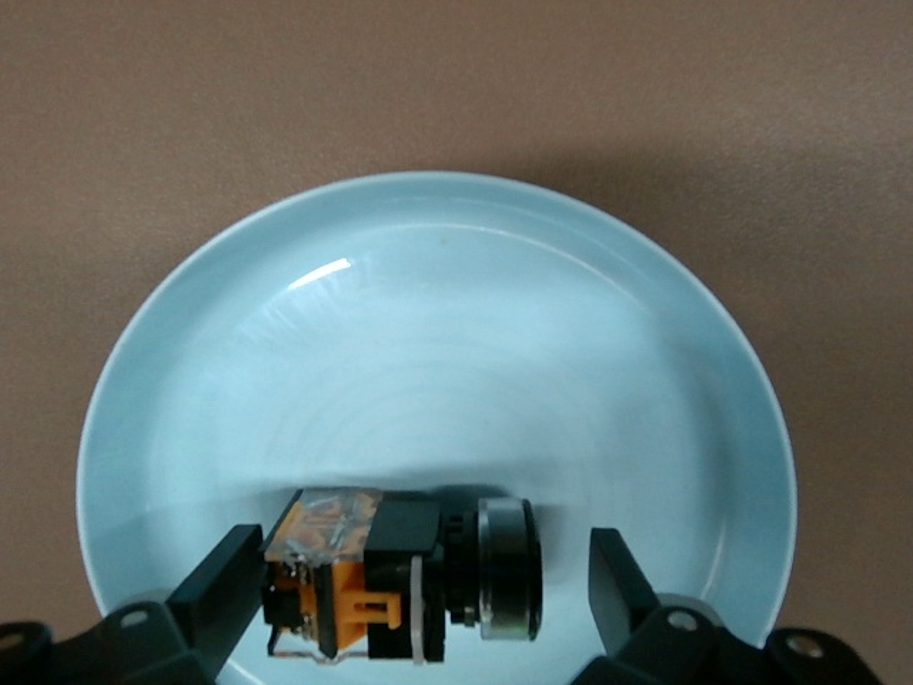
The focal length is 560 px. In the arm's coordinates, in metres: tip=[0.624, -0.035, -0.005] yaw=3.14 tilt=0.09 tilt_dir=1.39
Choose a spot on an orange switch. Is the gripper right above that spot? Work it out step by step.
Orange switch: pixel (407, 577)
Going straight down, the gripper lands at: (426, 557)
Gap right in the image ≈ -0.002 m
Gap up in the image ≈ 0.015 m (as if seen from straight overhead; perspective puts the point's pixel below the landing spot)
Image right, in the arm's axes = (cos(yaw), sin(yaw)) = (cos(3.14), sin(3.14)) = (-1.000, 0.002)
Image up, in the arm's axes = (-sin(yaw), cos(yaw)) = (-0.002, -1.000)
Move = gap right * image right + gap up * image up = -0.002 * (-1.000, 0.002) + 0.015 * (-0.002, -1.000) = (0.002, -0.015) m
New position = tip + move = (0.624, -0.035) + (0.002, -0.015) = (0.626, -0.050) m
Distance to move = sqrt(0.002^2 + (-0.015)^2) = 0.015 m
Lined up (within 0.02 m)? 0.015 < 0.02, so yes
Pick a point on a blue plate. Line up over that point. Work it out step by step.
Blue plate: pixel (430, 316)
Going straight down, the gripper lands at: (426, 557)
Gap right in the image ≈ 0.004 m
Gap up in the image ≈ 0.073 m
Image right, in the arm's axes = (cos(yaw), sin(yaw)) = (cos(3.14), sin(3.14)) = (-1.000, 0.002)
Image up, in the arm's axes = (-sin(yaw), cos(yaw)) = (-0.002, -1.000)
Move = gap right * image right + gap up * image up = 0.004 * (-1.000, 0.002) + 0.073 * (-0.002, -1.000) = (-0.004, -0.073) m
New position = tip + move = (0.624, -0.035) + (-0.004, -0.073) = (0.620, -0.108) m
Distance to move = sqrt((-0.004)^2 + (-0.073)^2) = 0.073 m
Lined up to begin with (within 0.02 m)? 0.073 >= 0.02, so no
